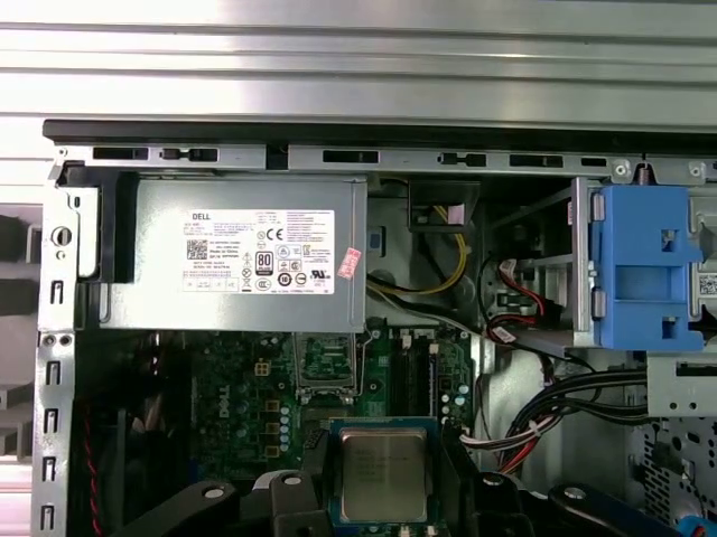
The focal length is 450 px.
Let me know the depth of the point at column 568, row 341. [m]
Roughly 0.235 meters
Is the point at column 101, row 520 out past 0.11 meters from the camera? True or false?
True
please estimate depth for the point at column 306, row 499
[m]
Roughly 0.097 meters
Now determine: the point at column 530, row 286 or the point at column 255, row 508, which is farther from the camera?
The point at column 530, row 286
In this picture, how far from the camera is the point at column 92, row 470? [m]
Roughly 0.212 meters
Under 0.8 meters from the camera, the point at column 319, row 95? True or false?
True
